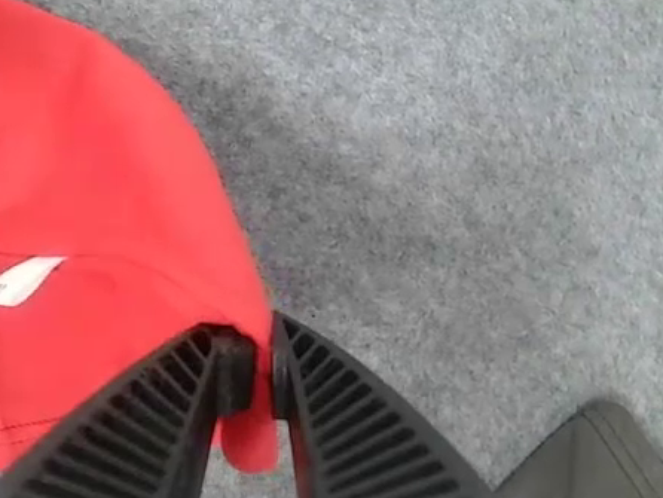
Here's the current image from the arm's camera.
Query: From this vantage point, how far off is pixel x=152, y=48? A rough figure will do. Use a full sentence.
Result: Looking through the camera, pixel x=152, y=48 is about 12 inches away.
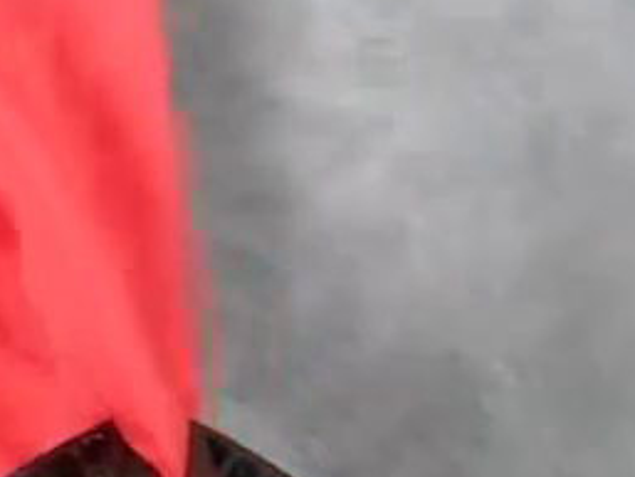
Query: From this vantage point, how far off is pixel x=1, y=65? A rough figure will do. Use a full sentence.
Result: Looking through the camera, pixel x=1, y=65 is about 6 inches away.
